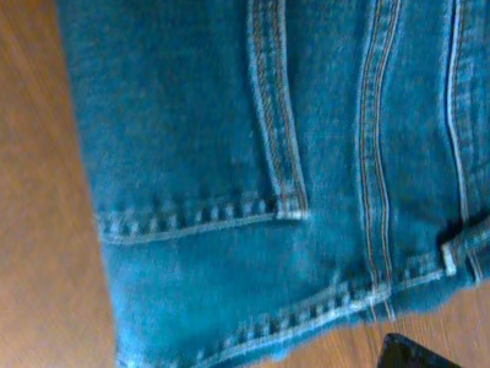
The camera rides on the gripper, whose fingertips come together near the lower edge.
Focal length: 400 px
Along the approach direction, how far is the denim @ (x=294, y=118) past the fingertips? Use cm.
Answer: Roughly 8.9 cm.
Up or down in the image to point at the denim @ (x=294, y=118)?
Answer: It has to go up to point at the denim @ (x=294, y=118).
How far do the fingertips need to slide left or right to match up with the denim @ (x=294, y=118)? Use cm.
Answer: 4.3 cm right, roughly.
